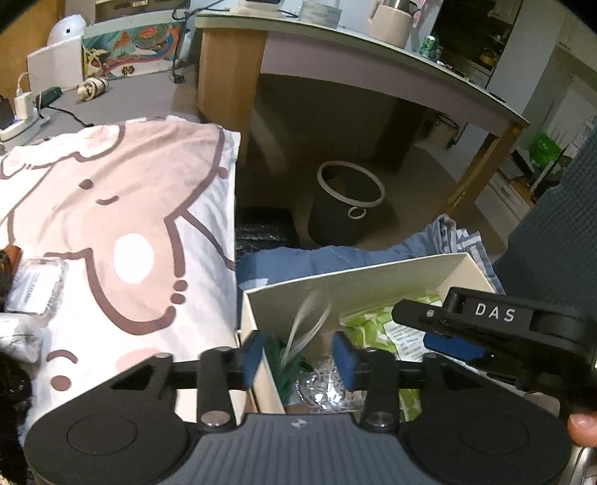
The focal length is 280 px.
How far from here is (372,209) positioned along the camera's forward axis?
90.1cm

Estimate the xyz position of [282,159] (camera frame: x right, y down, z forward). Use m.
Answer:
(-0.079, -0.603, 1.410)

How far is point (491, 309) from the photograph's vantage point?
0.342 ft

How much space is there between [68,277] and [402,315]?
12.11 inches

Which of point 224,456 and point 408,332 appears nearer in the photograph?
point 224,456

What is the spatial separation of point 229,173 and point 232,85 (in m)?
0.268

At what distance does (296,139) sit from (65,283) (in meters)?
1.393

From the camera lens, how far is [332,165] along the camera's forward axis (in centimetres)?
98.0

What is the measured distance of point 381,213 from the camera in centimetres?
129.9

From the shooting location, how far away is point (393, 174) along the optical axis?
1.556m

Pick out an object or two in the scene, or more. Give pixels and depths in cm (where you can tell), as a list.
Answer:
- clear plastic packet [36,287]
- dark bin [347,202]: 86.3 cm
- cartoon-print pillow [112,224]: 26.3 cm
- green clothes peg [289,368]: 25.2 cm
- desk [336,56]: 46.4 cm
- white cardboard box [358,287]: 25.2 cm

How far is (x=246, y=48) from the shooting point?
0.410 m

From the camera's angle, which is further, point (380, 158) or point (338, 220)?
point (380, 158)

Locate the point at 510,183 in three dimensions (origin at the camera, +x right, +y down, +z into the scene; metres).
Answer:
(1.643, -0.675, 1.586)

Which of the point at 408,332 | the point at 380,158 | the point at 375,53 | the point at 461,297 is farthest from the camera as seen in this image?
the point at 380,158

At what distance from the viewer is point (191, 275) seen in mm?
248

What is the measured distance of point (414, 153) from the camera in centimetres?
185.7

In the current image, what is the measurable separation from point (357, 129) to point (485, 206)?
112.1cm
